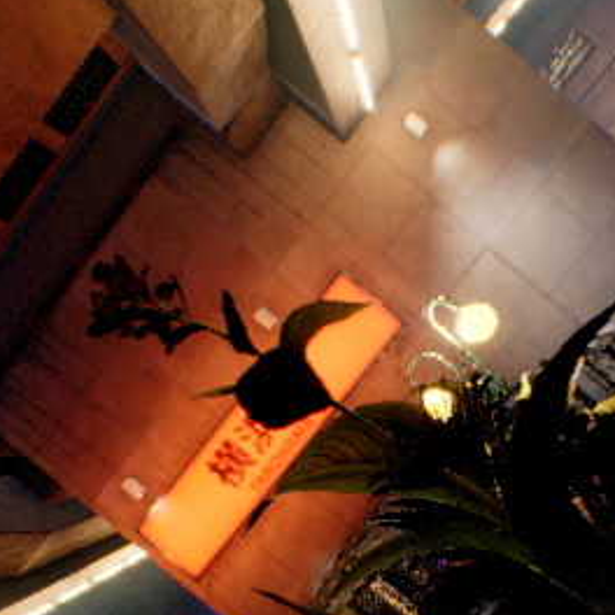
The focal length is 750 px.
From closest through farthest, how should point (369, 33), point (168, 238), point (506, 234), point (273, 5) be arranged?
1. point (273, 5)
2. point (369, 33)
3. point (506, 234)
4. point (168, 238)

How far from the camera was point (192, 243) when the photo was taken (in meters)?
15.8

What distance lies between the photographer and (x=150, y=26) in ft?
31.0

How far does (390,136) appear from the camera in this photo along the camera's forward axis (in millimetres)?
15366

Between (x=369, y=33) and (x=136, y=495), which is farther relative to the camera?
(x=136, y=495)

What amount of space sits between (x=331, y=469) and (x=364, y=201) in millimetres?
13520

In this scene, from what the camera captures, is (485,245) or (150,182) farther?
(150,182)

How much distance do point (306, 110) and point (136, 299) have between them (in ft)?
45.7

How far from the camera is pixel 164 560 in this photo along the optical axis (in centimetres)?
1528

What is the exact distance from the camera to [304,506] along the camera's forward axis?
14882 mm

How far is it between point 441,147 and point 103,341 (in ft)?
25.4

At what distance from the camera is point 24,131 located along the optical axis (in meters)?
10.3

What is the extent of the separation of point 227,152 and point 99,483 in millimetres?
7134

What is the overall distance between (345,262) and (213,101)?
4.25 meters

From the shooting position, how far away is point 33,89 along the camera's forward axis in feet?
32.7

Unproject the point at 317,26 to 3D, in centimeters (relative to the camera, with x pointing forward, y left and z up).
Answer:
(1129, -24, 365)

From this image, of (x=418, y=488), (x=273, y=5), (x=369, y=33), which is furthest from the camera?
(x=369, y=33)

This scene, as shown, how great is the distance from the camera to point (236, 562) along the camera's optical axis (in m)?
15.0

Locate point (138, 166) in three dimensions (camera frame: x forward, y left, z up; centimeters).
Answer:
(1627, 322, 258)

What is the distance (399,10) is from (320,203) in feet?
12.6

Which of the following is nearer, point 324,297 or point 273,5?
point 273,5

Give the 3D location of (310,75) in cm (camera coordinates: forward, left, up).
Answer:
(1255, -15, 338)

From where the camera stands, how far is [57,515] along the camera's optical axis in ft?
63.1
